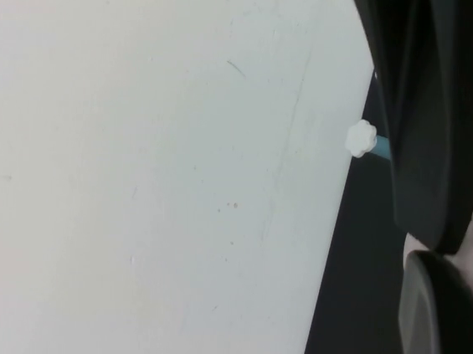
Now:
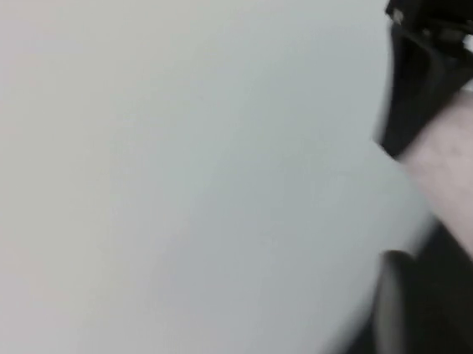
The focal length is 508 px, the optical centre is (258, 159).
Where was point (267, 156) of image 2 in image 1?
[147, 223]
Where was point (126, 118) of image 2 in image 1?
out of view
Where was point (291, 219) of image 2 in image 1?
[203, 283]
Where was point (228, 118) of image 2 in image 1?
[79, 196]
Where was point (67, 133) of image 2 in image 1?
out of view
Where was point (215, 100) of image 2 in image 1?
[54, 180]
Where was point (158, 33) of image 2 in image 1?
out of view
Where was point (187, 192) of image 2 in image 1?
[58, 306]
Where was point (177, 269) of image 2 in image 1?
out of view
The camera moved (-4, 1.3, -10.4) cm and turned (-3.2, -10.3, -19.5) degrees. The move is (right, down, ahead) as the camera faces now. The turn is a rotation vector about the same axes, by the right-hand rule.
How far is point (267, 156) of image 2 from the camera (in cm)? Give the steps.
Same point in image 1: (147, 223)
Lens distortion: small
Corrected for the turn = (147, 223) rotated by (3.2, 10.3, 19.5) degrees = (229, 169)
Shift in x = 229 - 267 = -38 px
Pixels from centre = 229 - 258 = -29 px
Depth = (focal length * move right - pixels from centre * move ahead) / shift = (508 * (-4) - (-29) * (-10.4)) / (-38) = (-2032 - 301.6) / (-38) = -2333.6 / (-38) = 61.4 cm
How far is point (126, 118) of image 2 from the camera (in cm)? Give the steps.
Same point in image 1: out of view, so can't triangulate
Depth ≈ 54.7 cm
